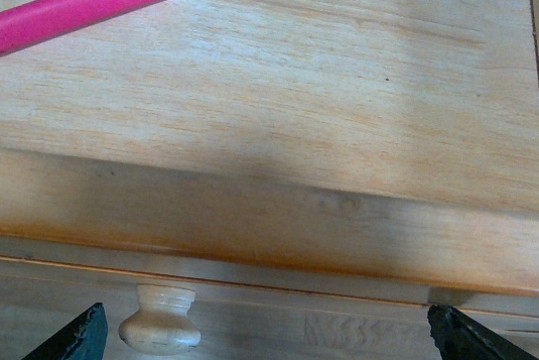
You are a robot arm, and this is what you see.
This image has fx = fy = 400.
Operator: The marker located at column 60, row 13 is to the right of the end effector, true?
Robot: Nope
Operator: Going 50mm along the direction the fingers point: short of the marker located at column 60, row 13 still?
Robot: Yep
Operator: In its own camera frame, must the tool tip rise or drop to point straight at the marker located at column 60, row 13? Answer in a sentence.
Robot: To point straight at the marker located at column 60, row 13, the robot's hand shifts in its camera picture up.
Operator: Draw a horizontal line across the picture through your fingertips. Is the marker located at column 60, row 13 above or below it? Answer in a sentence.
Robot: In the picture, the marker located at column 60, row 13 is above the fingertips.
